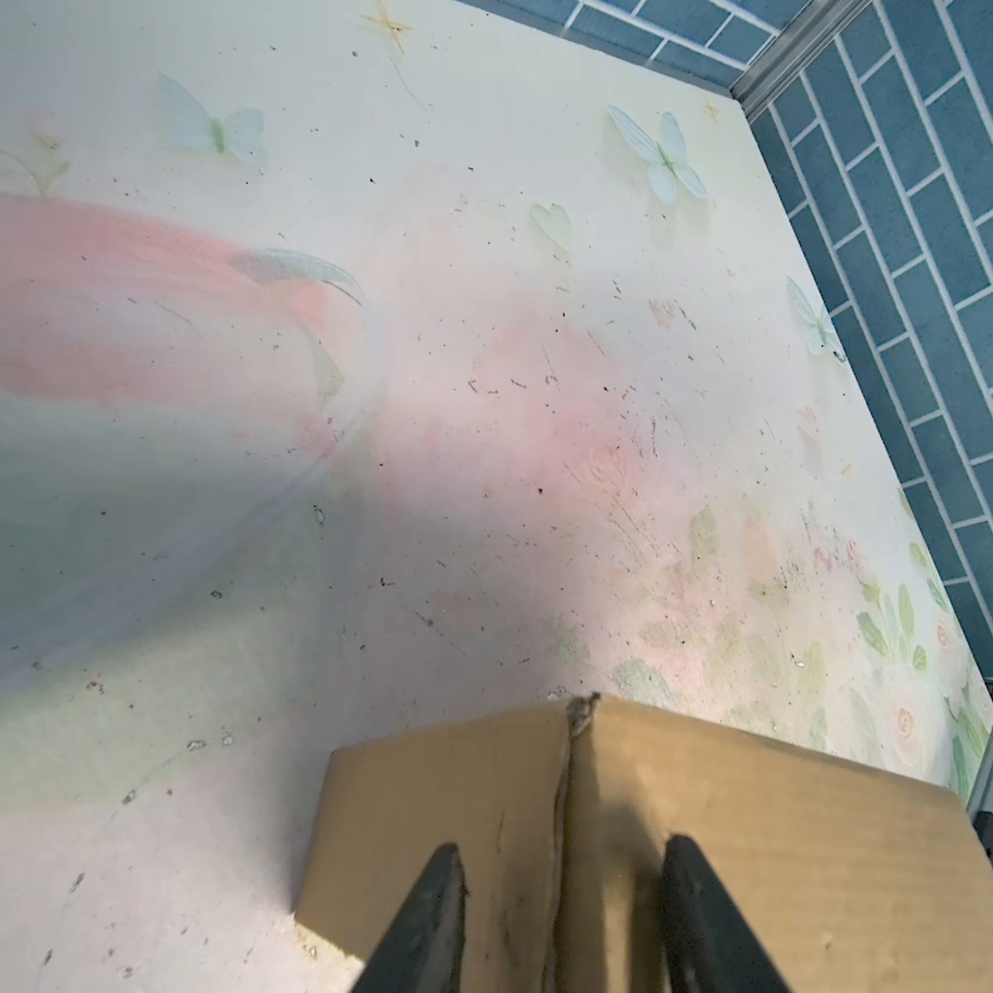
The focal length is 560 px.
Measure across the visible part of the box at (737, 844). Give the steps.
True size: about 21.6 cm
Opposite edges: (312, 844), (979, 844)
Size in pixels = 979 - 312 = 667 px
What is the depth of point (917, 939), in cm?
13.2
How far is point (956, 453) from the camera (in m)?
0.648
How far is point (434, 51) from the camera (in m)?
0.349
